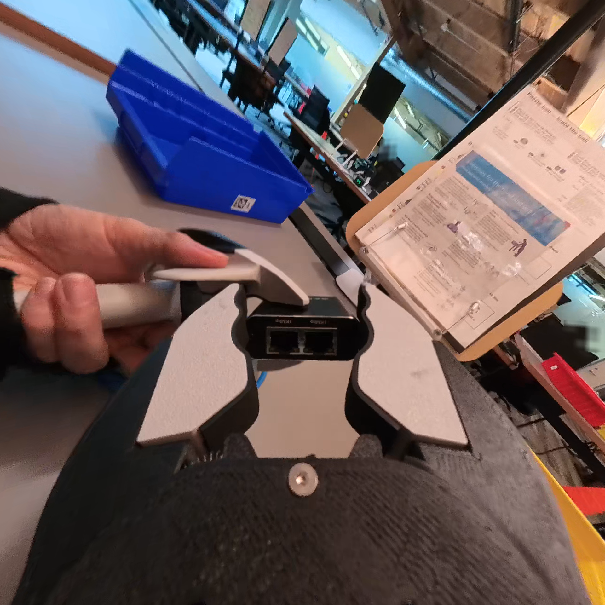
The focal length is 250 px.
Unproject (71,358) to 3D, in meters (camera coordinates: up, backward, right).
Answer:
(-0.029, -0.131, -0.119)

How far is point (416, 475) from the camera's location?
0.166ft

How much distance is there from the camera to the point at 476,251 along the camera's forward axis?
0.45 m

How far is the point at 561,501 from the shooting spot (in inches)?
13.55

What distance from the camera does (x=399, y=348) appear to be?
0.282 feet

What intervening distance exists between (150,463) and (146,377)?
1.08 inches

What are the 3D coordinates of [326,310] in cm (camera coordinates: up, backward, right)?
(-0.4, -12.3, 1.2)

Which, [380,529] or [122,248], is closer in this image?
[380,529]

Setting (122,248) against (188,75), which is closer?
(122,248)

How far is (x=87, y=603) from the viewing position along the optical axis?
0.04 meters

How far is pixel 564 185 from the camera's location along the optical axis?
1.470 feet

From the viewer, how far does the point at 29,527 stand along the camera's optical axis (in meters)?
0.13

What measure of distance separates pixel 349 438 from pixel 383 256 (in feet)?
1.03

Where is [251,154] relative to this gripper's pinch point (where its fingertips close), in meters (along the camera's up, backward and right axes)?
(0.342, -0.456, -0.120)

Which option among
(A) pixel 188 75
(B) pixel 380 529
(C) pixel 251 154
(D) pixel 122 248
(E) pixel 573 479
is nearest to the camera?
(B) pixel 380 529

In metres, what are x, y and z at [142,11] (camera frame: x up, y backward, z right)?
(1.098, -0.959, -0.603)

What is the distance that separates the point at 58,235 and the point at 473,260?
540 millimetres

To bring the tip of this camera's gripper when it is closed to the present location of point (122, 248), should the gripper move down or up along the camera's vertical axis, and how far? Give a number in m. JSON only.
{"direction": "up", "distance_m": 0.024}

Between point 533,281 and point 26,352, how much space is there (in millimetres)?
615

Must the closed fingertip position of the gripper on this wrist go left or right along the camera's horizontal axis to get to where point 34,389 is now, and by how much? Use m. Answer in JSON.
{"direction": "left", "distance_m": 0.173}

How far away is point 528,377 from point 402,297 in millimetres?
1572

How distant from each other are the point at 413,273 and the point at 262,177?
0.31 meters

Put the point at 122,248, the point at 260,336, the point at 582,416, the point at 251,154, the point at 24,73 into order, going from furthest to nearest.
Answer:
1. the point at 582,416
2. the point at 251,154
3. the point at 24,73
4. the point at 122,248
5. the point at 260,336

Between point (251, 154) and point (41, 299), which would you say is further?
point (251, 154)

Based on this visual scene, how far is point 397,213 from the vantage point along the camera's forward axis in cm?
48.5

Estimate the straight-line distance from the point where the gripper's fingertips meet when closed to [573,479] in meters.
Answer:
5.02

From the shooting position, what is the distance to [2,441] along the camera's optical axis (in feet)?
0.47
